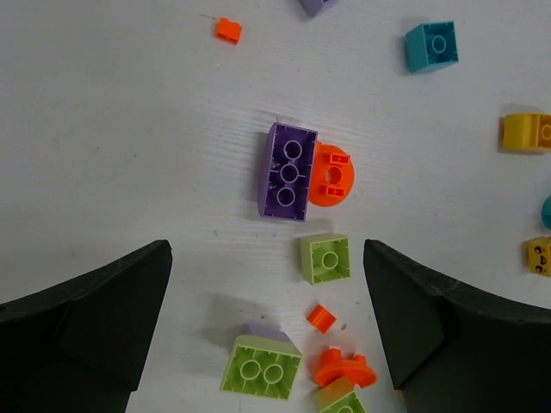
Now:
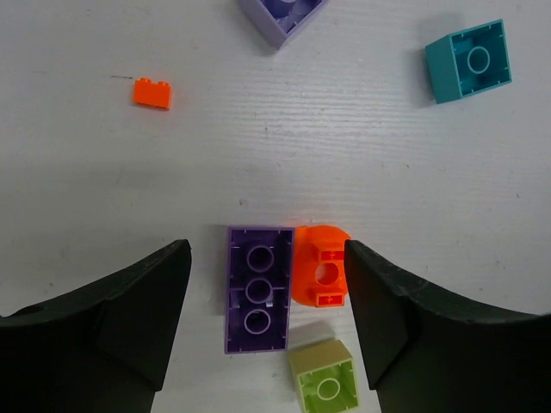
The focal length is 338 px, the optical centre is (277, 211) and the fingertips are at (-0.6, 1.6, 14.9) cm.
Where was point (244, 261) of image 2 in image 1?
[281, 150]
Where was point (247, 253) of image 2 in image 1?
[284, 144]
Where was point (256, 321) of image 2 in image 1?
[284, 197]
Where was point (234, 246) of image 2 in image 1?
[277, 136]
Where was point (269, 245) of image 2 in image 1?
[300, 142]
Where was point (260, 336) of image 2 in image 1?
[286, 209]
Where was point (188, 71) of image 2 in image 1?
[253, 21]
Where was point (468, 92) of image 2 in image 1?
[432, 63]
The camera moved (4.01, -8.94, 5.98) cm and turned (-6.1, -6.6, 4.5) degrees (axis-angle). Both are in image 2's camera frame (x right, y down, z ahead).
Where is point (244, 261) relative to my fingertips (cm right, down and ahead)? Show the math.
Match in image 1: (281, 150)
Lens distortion: small
Corrected for the turn = (281, 150) rotated by (6.1, 6.6, -4.5) degrees = (314, 110)
Shift in y = 110 - 261 = -151 px
Pixels from centre = 110 - 211 = -101 px
Depth = (focal length × move down - pixels from centre × move ahead) / shift = (338 × (-8.94) - (-101) × 5.98) / (-151) = (-3021.72 - (-603.98)) / (-151) = -2417.74 / (-151) = 16.0 cm
Right of the camera = (x - centre x) × depth / focal length = (244 - 277) × 16.0 / 338 = -1.6 cm
Down from the camera = (y - centre y) × depth / focal length = (261 - 211) × 16.0 / 338 = 2.4 cm
Offset = (right, down, depth) - fingertips = (-1.6, 2.4, 16.0) - (-0.6, 1.6, 14.9) = (-1.0, 0.8, 1.1) cm
Between the fingers? maybe
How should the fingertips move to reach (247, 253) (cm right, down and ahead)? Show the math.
Match in image 1: (284, 144)
Lens distortion: small
Corrected for the turn = (284, 144) rotated by (6.1, 6.6, -4.5) degrees = (317, 103)
Shift in y = 103 - 253 = -150 px
Pixels from centre = 103 - 211 = -108 px
Depth = (focal length × move down - pixels from centre × move ahead) / shift = (338 × (-8.94) - (-108) × 5.98) / (-150) = (-3021.72 - (-645.84)) / (-150) = -2375.88 / (-150) = 15.8 cm
Right of the camera = (x - centre x) × depth / focal length = (247 - 277) × 15.8 / 338 = -1.4 cm
Down from the camera = (y - centre y) × depth / focal length = (253 - 211) × 15.8 / 338 = 2.0 cm
Offset = (right, down, depth) - fingertips = (-1.4, 2.0, 15.8) - (-0.6, 1.6, 14.9) = (-0.8, 0.4, 0.9) cm
Between the fingers? yes
